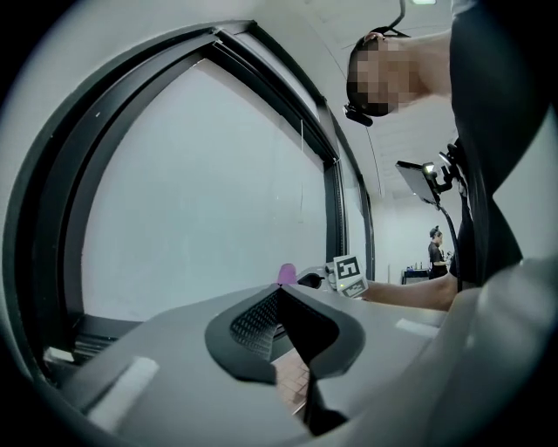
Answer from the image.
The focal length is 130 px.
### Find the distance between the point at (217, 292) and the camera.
Depth: 9 in.

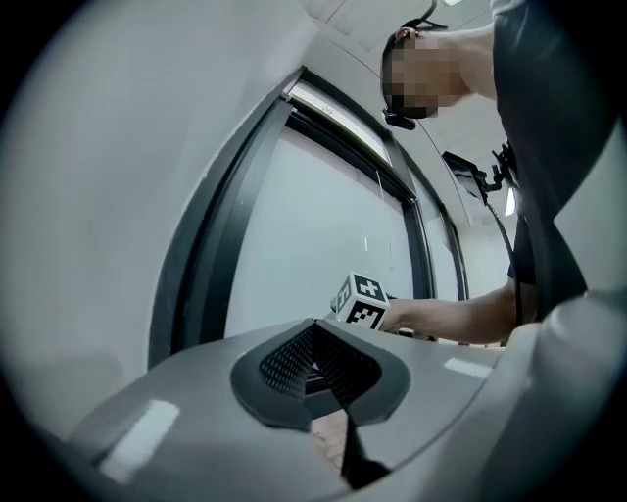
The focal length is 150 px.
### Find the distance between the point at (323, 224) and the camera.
Depth: 16 in.

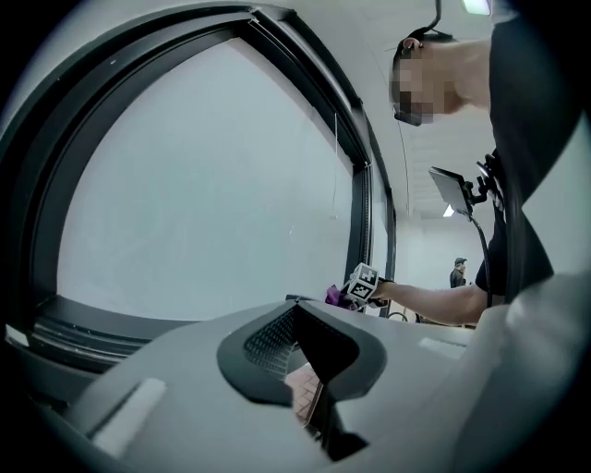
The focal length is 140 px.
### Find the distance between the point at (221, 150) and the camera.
Depth: 8 in.

